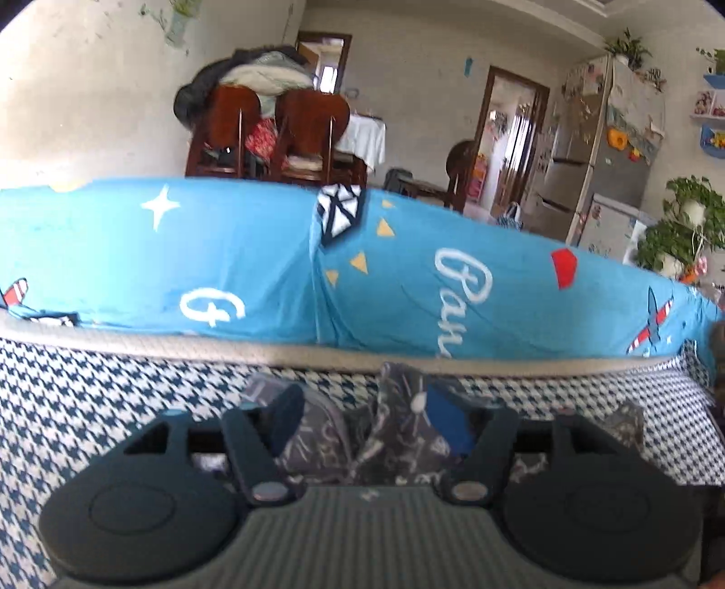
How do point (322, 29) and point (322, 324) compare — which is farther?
point (322, 29)

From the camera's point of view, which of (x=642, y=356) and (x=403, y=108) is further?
(x=403, y=108)

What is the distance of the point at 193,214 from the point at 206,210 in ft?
0.053

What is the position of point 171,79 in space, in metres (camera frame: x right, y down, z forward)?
(-0.986, -1.155, 1.141)

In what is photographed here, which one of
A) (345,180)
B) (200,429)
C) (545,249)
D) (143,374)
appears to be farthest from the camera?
(345,180)

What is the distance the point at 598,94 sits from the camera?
146.2 centimetres

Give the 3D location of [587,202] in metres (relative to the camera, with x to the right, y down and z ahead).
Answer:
(1.432, -0.708, 1.743)

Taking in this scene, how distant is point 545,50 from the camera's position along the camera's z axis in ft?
8.493

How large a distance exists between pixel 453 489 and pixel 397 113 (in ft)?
12.935

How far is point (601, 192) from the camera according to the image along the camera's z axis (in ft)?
5.641

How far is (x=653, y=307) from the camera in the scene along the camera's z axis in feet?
1.636

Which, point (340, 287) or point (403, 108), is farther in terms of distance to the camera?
point (403, 108)

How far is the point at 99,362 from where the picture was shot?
0.271 m

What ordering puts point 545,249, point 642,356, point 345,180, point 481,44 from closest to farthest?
point 545,249, point 642,356, point 345,180, point 481,44

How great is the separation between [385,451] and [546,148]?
111.11 inches

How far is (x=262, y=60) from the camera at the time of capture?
1.149 metres

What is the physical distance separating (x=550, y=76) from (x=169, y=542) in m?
4.562

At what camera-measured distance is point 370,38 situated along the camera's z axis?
9.282 feet

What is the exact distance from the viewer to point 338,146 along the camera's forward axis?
1661mm

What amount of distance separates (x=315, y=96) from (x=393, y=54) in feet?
8.396

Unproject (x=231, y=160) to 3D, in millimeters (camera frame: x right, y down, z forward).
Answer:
(-679, -748, 1420)

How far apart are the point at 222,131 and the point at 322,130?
493 millimetres

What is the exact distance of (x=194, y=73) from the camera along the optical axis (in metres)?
1.302
